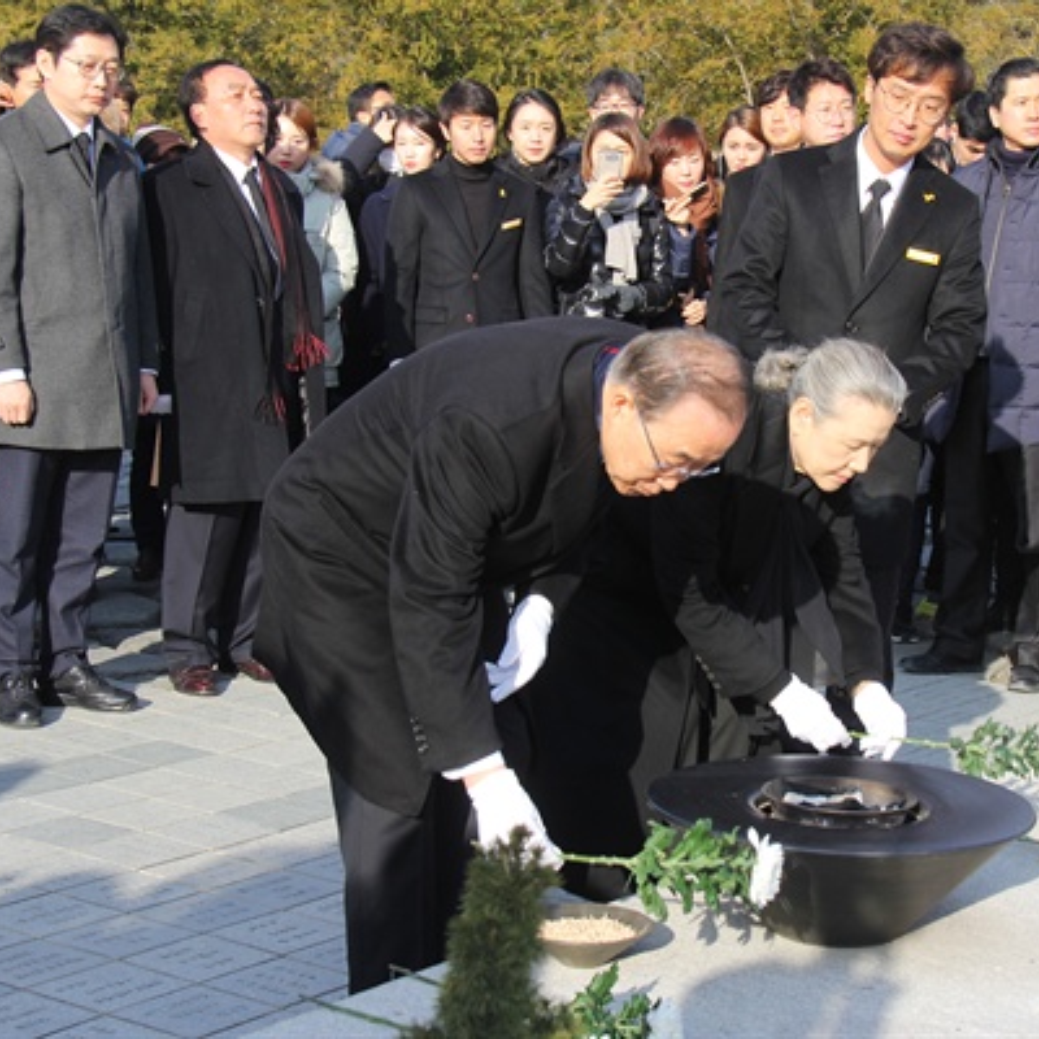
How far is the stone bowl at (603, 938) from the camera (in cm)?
329.5
